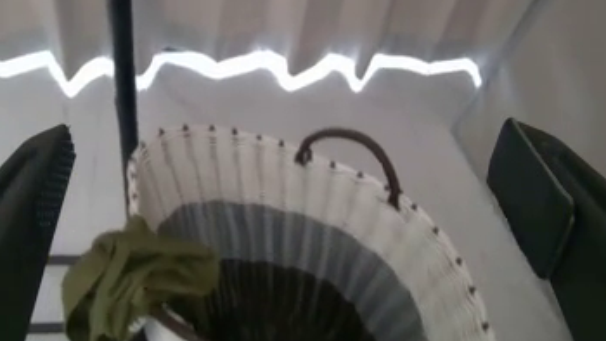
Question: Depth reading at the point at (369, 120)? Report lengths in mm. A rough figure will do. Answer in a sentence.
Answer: The depth is 1485 mm.

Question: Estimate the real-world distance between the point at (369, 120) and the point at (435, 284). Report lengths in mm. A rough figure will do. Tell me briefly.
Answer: roughly 802 mm

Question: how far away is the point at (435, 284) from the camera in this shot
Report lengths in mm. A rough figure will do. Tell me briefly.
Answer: Looks like 732 mm.

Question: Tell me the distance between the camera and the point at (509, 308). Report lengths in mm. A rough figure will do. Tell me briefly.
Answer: Roughly 1212 mm from the viewpoint.

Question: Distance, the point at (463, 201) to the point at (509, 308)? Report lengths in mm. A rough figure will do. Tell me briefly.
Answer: 271 mm or so.

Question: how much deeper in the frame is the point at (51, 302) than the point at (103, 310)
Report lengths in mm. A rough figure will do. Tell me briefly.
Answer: Roughly 460 mm.

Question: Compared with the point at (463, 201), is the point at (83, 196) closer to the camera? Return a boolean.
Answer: true

